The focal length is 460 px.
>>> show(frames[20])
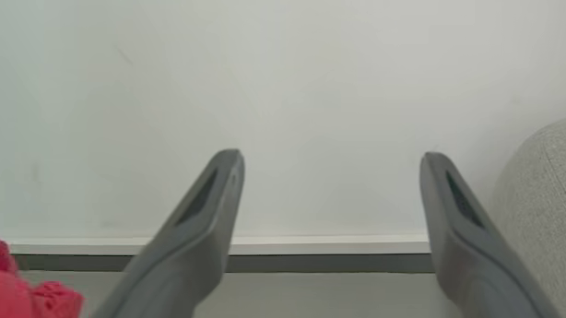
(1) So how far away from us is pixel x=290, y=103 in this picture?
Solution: Around 569 mm.
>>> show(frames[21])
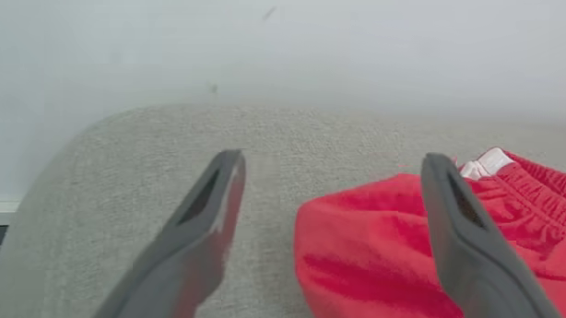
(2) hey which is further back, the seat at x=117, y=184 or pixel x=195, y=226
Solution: The seat at x=117, y=184.
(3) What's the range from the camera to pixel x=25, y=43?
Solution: Around 395 mm.
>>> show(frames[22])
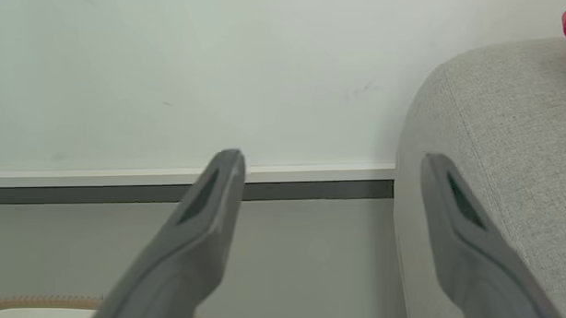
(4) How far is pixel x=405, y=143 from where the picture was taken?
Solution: Around 495 mm.
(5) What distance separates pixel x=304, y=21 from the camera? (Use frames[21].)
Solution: Around 417 mm.
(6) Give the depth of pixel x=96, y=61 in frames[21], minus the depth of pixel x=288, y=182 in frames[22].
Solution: -355 mm.
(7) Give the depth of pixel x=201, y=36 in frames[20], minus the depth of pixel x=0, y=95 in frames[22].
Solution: -192 mm.
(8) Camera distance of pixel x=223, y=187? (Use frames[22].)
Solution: Around 97 mm.
